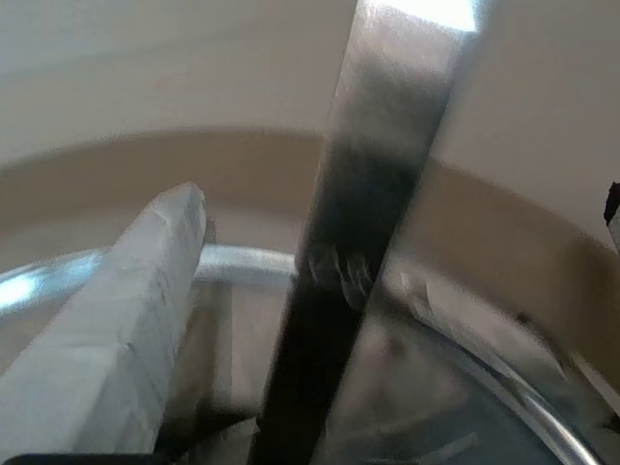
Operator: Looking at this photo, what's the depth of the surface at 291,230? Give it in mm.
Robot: It's about 127mm away.
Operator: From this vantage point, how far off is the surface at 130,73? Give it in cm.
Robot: Maybe 16.6cm.
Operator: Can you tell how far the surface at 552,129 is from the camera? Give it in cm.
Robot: 14.1cm.
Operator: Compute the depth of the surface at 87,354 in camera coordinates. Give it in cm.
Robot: 7.8cm.
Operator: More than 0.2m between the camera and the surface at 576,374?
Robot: No
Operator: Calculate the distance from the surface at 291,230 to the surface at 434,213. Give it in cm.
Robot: About 3.7cm, straight-line.
